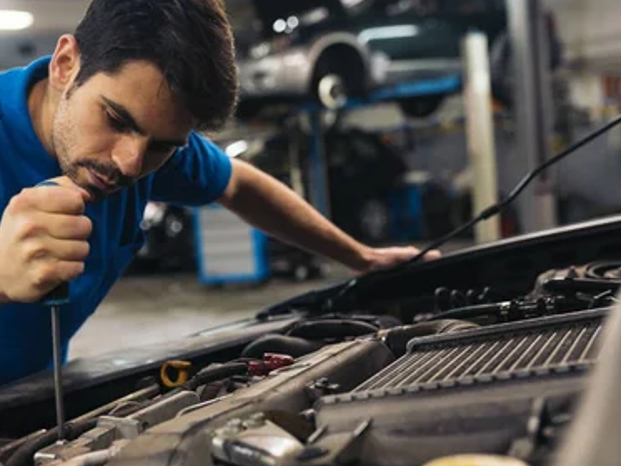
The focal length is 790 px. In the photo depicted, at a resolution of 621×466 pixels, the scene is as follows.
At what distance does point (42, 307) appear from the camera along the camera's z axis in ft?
4.52

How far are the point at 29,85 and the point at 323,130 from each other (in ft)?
20.9

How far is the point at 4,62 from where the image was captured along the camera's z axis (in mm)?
11113

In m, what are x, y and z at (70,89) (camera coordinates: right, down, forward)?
(-0.40, -0.24, 1.28)

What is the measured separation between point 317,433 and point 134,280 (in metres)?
8.28

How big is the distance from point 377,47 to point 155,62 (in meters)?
5.45

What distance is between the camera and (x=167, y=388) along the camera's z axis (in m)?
1.16

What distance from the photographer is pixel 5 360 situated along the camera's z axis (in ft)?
4.51

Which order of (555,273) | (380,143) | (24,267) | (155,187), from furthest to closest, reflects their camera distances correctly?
(380,143) > (155,187) > (555,273) > (24,267)

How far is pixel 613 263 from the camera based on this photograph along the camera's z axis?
4.80ft

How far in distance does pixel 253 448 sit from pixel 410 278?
1002 mm

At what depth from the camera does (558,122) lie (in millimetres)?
9211

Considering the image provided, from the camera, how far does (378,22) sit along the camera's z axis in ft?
20.6

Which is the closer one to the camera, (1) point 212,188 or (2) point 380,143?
(1) point 212,188

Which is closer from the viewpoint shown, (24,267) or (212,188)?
(24,267)

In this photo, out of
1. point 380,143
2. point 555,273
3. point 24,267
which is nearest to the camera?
point 24,267

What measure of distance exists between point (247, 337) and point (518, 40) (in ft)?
18.1

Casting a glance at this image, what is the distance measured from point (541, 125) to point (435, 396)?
5932 millimetres

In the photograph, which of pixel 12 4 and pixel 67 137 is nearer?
pixel 67 137

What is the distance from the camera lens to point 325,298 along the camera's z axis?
1.65m

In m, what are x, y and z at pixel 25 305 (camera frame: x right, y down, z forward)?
(-0.50, 0.13, 1.35)

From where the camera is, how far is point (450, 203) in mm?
9086

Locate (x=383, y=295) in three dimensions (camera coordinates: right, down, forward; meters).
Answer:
(0.15, 0.13, 1.68)
